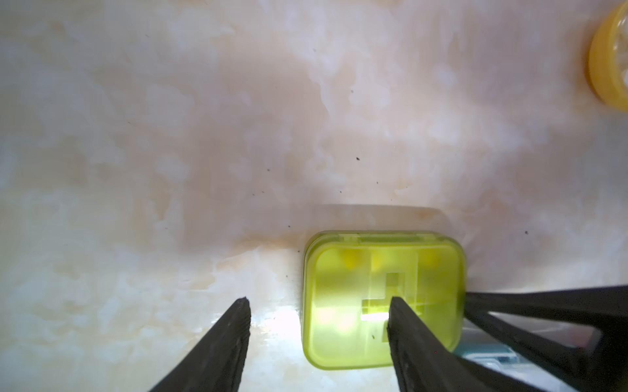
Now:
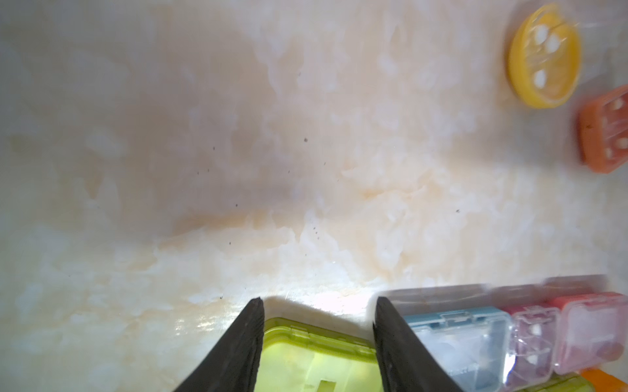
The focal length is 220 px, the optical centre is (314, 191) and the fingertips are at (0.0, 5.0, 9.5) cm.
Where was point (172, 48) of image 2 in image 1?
[232, 77]
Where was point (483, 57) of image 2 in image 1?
[557, 58]
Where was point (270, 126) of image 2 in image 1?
[322, 146]
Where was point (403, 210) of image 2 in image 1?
[463, 231]
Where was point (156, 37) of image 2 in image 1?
[218, 68]
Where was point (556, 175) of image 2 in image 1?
out of view
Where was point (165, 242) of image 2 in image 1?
[223, 262]
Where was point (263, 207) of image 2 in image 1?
[314, 228]
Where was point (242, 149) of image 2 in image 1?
[295, 170]
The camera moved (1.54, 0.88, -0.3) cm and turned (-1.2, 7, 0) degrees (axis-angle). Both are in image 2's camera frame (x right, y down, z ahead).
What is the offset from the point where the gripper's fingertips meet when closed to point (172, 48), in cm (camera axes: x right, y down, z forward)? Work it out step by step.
Match in image 1: (232, 77)
Lens distortion: small
Without the rotation = (232, 77) rotated by (1.2, -7, 0) degrees = (199, 64)
Parallax in x = 199 − 172 = 27 px
Pixels from centre = 199 − 314 = -115 px
Depth = (focal length × move right − pixels from centre × move ahead) ÷ parallax = (220 × 1.54 − (-115) × (-0.3)) ÷ 27 = (338.8 − 34.5) ÷ 27 = 304.3 ÷ 27 = 11.3 cm
Right of the camera ≈ -7.3 cm
Down from the camera ≈ -6.9 cm
Offset = (right, down, depth) − fingertips = (-7.3, -6.9, 11.3) − (0.0, 5.0, 9.5) = (-7.3, -11.9, 1.8) cm
Between the fingers? no
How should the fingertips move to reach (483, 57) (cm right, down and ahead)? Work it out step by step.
Match in image 1: (557, 58)
Lens distortion: small
Without the rotation = (557, 58) rotated by (1.2, -7, 0) degrees = (507, 67)
Parallax in x = 507 − 483 = 24 px
Pixels from centre = 507 − 314 = 193 px
Depth = (focal length × move right − pixels from centre × move ahead) ÷ parallax = (220 × 1.54 − 193 × (-0.3)) ÷ 24 = (338.8 − (-57.9)) ÷ 24 = 396.7 ÷ 24 = 16.5 cm
Right of the camera ≈ 12.7 cm
Down from the camera ≈ -9.4 cm
Offset = (right, down, depth) − fingertips = (12.7, -9.4, 16.5) − (0.0, 5.0, 9.5) = (12.7, -14.4, 7.0) cm
Between the fingers? no
